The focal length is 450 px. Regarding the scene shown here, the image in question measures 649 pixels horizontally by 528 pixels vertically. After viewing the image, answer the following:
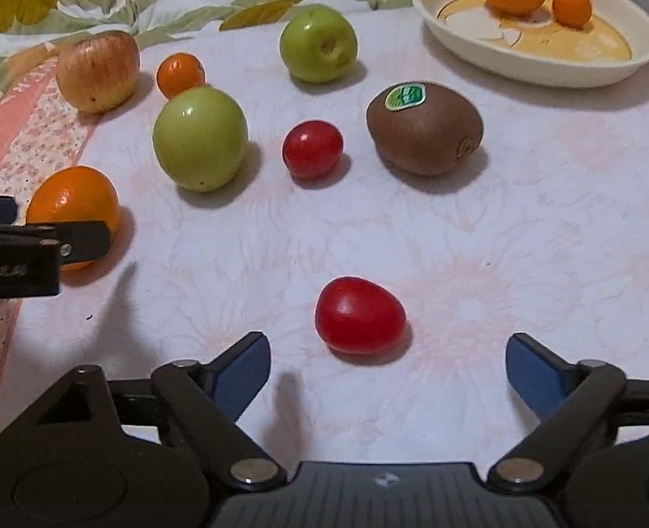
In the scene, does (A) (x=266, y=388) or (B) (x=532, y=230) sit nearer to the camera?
(A) (x=266, y=388)

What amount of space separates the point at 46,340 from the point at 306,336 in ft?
0.472

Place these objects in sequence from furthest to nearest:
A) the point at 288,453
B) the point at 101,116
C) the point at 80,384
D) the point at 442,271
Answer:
the point at 101,116 → the point at 442,271 → the point at 288,453 → the point at 80,384

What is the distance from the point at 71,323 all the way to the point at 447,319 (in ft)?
0.615

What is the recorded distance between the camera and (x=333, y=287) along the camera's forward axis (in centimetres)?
17.7

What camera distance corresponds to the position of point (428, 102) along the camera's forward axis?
20.4 centimetres

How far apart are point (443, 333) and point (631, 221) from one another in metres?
0.120

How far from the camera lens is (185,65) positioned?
285 millimetres

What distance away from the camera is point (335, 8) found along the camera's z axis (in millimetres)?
670

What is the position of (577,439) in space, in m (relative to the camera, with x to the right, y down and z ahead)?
(0.040, 0.030, 0.062)

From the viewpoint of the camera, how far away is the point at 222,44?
353 millimetres

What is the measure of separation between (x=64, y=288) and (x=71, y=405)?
0.565 feet

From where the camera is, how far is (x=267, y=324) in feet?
0.641

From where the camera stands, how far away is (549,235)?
19.9 centimetres

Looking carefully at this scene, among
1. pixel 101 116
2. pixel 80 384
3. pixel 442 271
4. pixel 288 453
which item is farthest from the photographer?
pixel 101 116

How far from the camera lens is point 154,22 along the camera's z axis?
0.833 meters

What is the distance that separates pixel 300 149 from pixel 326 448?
5.59 inches

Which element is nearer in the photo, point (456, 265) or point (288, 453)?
point (288, 453)

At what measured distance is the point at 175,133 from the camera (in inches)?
8.52

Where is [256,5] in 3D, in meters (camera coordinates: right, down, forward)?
(-0.147, -0.495, 0.772)

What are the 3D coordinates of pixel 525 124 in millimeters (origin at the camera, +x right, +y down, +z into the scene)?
(119, -84, 244)

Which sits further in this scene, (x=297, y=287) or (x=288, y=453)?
(x=297, y=287)

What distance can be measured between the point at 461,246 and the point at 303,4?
2.104 feet
